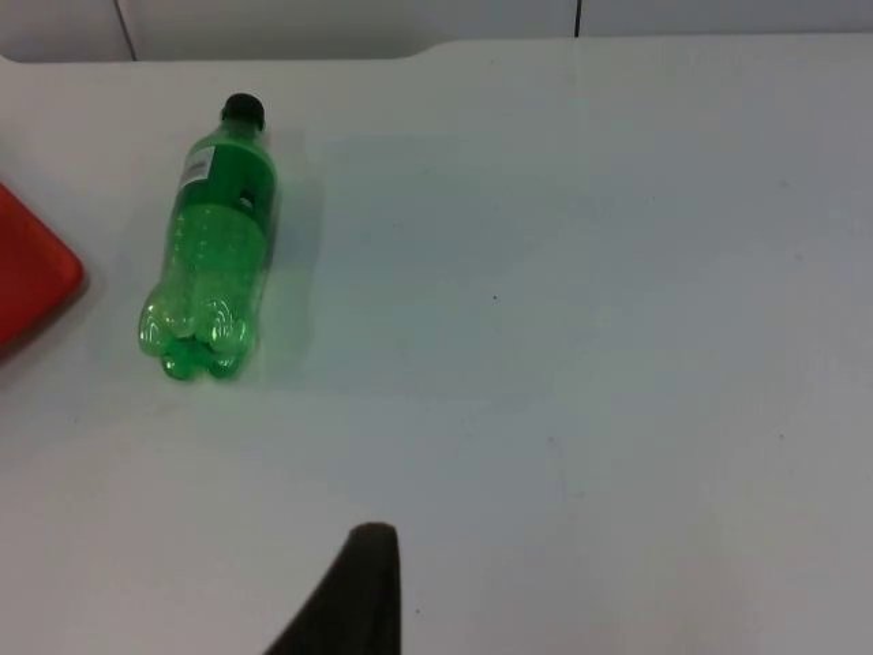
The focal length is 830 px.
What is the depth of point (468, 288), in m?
0.54
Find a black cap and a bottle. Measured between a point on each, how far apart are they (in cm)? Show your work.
Black cap: pixel (243, 108), depth ≈ 59.9 cm
Bottle: pixel (198, 314), depth ≈ 46.9 cm
Offset across the image ≈ 15.3 cm
Depth offset = 59.9 - 46.9 = 13.0 cm
Straight-line distance = √(offset across the image² + depth offset²) = √(15.3² + 13.0²) = 20.1 cm
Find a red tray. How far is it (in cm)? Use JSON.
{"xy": [41, 273], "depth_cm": 55.0}
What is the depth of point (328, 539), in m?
0.43
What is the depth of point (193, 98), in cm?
68.4
